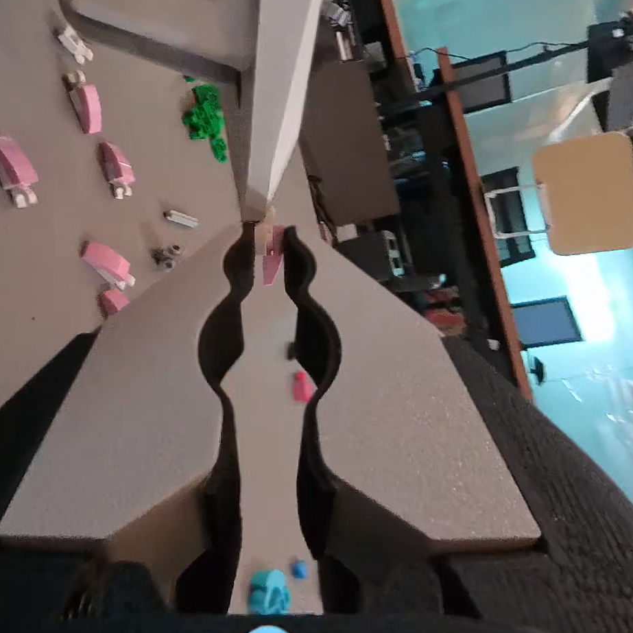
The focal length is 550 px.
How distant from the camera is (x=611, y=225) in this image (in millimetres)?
1591

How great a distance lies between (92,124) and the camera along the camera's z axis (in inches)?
7.56

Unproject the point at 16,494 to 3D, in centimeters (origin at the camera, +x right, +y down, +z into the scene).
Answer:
(-3.8, 2.2, 6.8)

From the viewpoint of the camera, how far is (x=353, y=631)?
0.06m

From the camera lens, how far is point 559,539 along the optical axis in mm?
69

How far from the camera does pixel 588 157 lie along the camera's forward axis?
1.51 m

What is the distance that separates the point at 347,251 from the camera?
0.54m

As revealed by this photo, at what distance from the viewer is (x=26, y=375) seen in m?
0.15

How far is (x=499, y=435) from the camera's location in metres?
0.08

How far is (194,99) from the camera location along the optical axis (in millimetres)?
293
